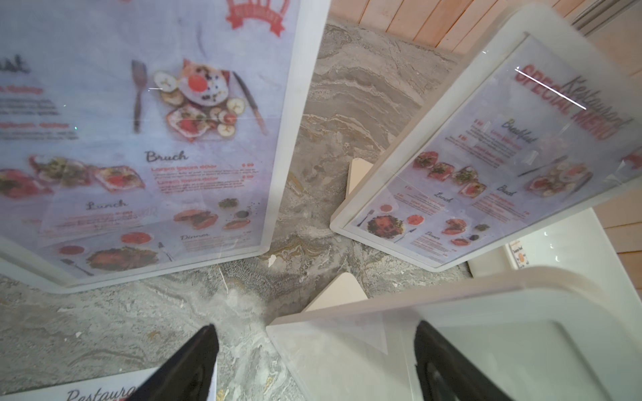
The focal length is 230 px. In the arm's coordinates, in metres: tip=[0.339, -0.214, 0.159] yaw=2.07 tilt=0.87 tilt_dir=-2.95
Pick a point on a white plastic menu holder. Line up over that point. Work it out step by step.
White plastic menu holder: at (520, 146)
Where the gripper would land: (266, 310)
Error right in the picture ~ 0.143 m
Error up in the picture ~ 0.104 m
Picture right, in the arm's axes = (cos(yaw), sin(yaw)) = (cos(2.07), sin(2.07)) = (-0.479, 0.878)
Picture up, in the arm's axes = (-sin(yaw), cos(yaw)) = (-0.878, -0.479)
Move = error right * picture right + error up * picture up = 0.143 * (-0.479, 0.878) + 0.104 * (-0.878, -0.479) = (-0.160, 0.076) m
Goal = tip + move = (0.339, -0.214) + (-0.160, 0.076) = (0.179, -0.138) m
Distance to move = sqrt((-0.160)**2 + 0.076**2) = 0.177 m
Lined up before the move (within 0.02 m)? 0.177 >= 0.02, so no
